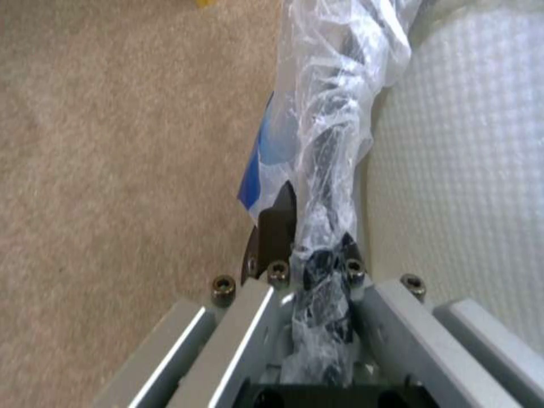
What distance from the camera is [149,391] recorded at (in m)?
0.065

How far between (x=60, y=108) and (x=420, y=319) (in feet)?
1.740

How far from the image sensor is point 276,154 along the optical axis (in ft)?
0.477

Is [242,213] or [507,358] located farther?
[242,213]

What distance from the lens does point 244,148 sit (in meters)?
0.471

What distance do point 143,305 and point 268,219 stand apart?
1.046ft

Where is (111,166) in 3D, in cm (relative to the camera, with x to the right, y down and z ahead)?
(-24.2, -4.4, 41.9)

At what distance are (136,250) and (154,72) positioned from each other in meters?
0.240

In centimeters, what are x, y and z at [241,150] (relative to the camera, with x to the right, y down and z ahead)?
(-4.9, -6.9, 47.0)

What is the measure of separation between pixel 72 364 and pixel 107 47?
38.2 cm

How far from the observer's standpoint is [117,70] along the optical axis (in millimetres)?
468

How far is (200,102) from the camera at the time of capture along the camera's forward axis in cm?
48.0

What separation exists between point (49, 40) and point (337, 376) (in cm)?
59.3

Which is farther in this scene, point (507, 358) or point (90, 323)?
point (90, 323)

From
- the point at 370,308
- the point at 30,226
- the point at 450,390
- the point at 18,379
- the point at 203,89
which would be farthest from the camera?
the point at 203,89

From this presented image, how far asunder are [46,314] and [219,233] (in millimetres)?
231

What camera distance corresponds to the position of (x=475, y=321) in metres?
0.076

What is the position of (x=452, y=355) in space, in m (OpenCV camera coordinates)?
(0.044, 0.027, 0.066)

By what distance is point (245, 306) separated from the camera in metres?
0.084

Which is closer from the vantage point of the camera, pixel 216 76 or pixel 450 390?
pixel 450 390

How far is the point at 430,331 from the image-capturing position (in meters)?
0.073

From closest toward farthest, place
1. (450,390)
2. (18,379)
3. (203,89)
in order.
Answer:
(450,390), (18,379), (203,89)

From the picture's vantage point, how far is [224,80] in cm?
50.4
